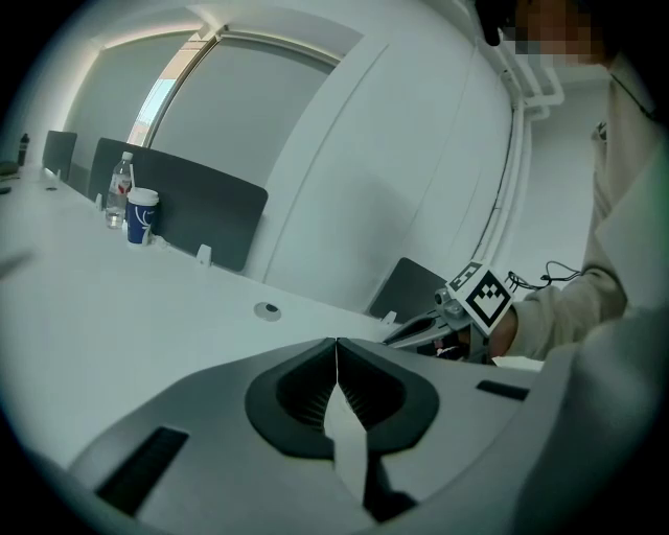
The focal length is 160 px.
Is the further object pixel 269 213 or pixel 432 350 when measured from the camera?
pixel 269 213

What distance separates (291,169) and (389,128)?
0.366 metres

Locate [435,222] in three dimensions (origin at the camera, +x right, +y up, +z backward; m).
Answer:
(0.403, 0.171, -0.567)

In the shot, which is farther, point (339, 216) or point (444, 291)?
point (339, 216)

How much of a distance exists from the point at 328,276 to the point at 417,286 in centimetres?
32.2

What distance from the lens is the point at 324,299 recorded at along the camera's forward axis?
58.0 cm

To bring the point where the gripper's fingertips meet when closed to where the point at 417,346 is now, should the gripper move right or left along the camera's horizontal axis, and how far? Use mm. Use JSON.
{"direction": "right", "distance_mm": 103}

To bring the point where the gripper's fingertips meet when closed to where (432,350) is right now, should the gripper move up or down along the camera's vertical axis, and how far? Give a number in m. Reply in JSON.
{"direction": "down", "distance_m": 0.068}

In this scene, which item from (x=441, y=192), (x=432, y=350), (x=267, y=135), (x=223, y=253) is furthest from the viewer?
(x=441, y=192)

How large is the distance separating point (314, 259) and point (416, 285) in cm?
37.3

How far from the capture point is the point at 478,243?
65.0cm

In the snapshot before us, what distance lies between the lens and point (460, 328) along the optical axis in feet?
0.494

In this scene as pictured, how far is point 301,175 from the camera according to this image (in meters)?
0.420

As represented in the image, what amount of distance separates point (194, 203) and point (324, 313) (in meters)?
0.472

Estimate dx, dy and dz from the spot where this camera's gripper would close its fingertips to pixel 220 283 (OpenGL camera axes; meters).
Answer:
(-0.299, 0.004, -0.231)

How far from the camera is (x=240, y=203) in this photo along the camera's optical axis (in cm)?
34.3

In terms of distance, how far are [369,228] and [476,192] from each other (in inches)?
23.45

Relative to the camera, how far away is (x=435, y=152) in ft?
1.560

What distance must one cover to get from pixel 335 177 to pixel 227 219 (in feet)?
1.090

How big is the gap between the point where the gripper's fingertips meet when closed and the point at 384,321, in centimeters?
49.7

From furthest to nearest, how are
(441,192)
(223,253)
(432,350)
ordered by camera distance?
1. (441,192)
2. (223,253)
3. (432,350)

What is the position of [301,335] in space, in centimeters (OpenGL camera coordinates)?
(-7.7, -16.0, -32.6)

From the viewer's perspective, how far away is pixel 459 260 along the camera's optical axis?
2.148 feet

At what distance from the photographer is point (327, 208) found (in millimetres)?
478

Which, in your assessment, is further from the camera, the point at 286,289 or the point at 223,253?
the point at 286,289

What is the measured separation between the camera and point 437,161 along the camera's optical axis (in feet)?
1.605

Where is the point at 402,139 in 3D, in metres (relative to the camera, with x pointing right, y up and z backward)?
(0.235, 0.439, -0.443)
